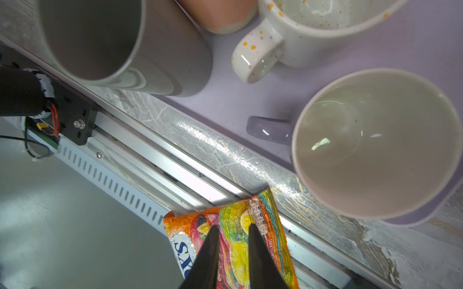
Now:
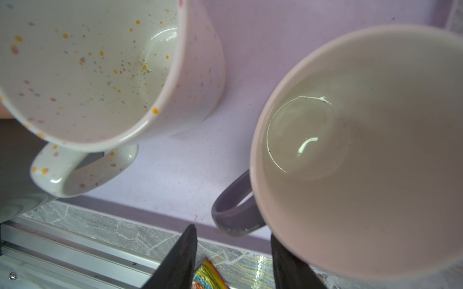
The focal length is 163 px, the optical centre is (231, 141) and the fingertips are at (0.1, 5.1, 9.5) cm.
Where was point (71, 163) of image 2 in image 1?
[268, 48]
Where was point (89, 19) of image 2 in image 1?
out of view
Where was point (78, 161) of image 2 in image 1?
[270, 49]
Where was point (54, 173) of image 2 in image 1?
[258, 51]
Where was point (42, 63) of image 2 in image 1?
out of view
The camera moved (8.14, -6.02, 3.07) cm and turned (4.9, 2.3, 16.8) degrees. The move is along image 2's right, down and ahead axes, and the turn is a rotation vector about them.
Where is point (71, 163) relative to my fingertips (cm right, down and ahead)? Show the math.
In image 1: (268, 48)
Lens distortion: small
With the camera's turn undone = (268, 48) rotated by (-4.9, -2.3, -16.8) degrees = (235, 61)
Parallax in x = 235 - 71 = 164 px
Pixels from centre = 235 - 231 = 4 px
Depth = (focal length * move right - pixels from centre * move ahead) / parallax = (163 * 8.14 - 4 * 3.07) / 164 = (1326.82 - 12.28) / 164 = 1314.54 / 164 = 8.0 cm
Right of the camera = (x - centre x) * depth / focal length = (71 - 231) * 8.0 / 163 = -7.9 cm
Down from the camera = (y - centre y) * depth / focal length = (163 - 141) * 8.0 / 163 = 1.1 cm
From the fingertips = (right, down, depth) - fingertips = (-7.9, 1.1, 8.0) - (0.1, 5.1, 9.5) = (-8.0, -4.0, -1.5) cm
Between the fingers? no
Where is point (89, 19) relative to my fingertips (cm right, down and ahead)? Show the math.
In image 1: out of view, so can't triangulate
Depth ≈ 9.6 cm
Right of the camera ≈ -8.5 cm
Down from the camera ≈ -6.8 cm
From the fingertips = (right, down, depth) - fingertips = (-8.5, -6.8, 9.6) - (0.1, 5.1, 9.5) = (-8.6, -11.9, 0.1) cm
Between the fingers? no
